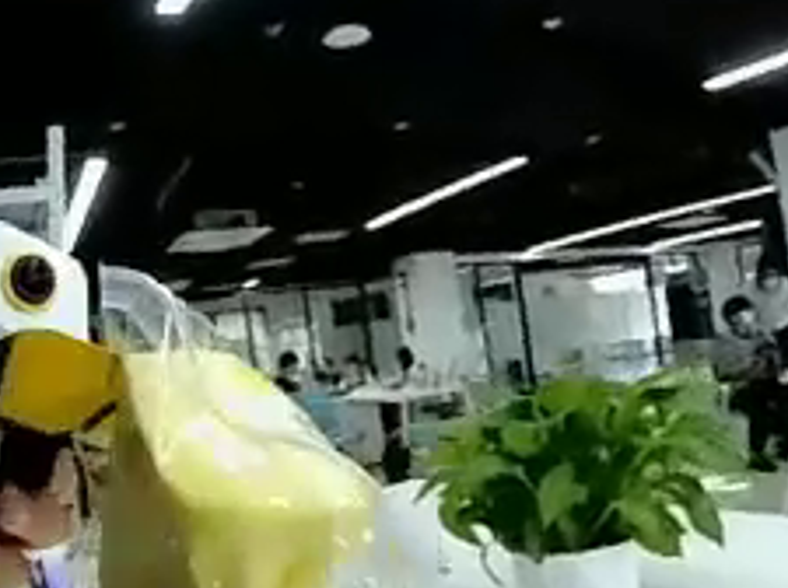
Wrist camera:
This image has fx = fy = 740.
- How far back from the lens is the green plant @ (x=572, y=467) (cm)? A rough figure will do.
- 76 centimeters
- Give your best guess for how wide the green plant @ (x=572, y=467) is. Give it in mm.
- 184 millimeters
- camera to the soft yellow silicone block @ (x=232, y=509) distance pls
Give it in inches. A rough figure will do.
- 5 inches
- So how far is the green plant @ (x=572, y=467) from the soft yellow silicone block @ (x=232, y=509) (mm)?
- 657 millimeters
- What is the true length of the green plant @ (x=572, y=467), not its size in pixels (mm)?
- 349 millimeters
